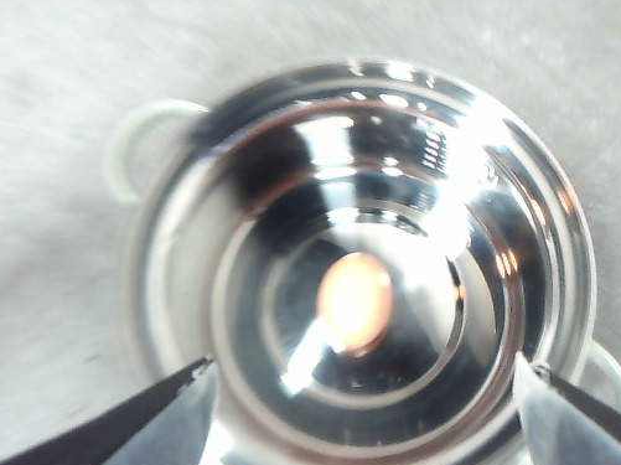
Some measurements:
How much space is there between your fingertips and the egg at (355, 300) in centimeters?
22.4 centimeters.

